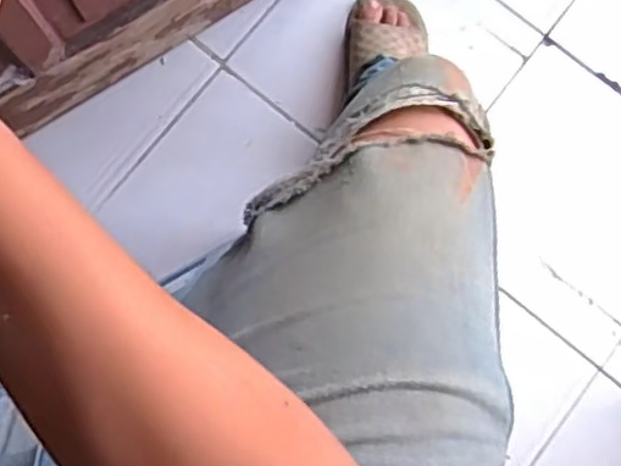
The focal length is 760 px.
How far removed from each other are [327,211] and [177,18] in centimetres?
50.0

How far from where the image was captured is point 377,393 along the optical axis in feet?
1.238

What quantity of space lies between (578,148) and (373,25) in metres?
0.315

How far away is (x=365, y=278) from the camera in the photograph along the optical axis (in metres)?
0.410

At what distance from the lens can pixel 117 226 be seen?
0.930 metres

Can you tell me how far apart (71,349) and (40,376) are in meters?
0.015

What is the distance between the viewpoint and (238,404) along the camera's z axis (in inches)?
10.59

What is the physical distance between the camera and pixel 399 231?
16.67 inches

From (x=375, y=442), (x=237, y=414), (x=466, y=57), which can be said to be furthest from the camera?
(x=466, y=57)

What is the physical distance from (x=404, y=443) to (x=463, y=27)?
0.743 m

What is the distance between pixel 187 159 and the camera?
37.34 inches

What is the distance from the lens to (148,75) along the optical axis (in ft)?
3.102

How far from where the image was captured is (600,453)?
0.966 metres

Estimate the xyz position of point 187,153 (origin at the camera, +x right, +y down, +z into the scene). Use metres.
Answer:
(-0.157, -0.102, 0.949)

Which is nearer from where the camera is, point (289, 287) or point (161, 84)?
point (289, 287)

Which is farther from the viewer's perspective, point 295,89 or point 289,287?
point 295,89

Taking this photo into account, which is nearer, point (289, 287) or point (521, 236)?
point (289, 287)

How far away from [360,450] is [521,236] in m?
0.696

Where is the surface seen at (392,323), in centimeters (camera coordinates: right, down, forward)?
(4.0, 4.5, 39.8)

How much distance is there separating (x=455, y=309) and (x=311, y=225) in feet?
0.294

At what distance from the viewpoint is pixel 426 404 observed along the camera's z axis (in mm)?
381

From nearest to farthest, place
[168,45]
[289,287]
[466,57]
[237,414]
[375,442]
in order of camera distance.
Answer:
[237,414] → [375,442] → [289,287] → [168,45] → [466,57]

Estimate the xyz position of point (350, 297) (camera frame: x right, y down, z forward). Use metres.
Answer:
(0.020, 0.032, 0.406)
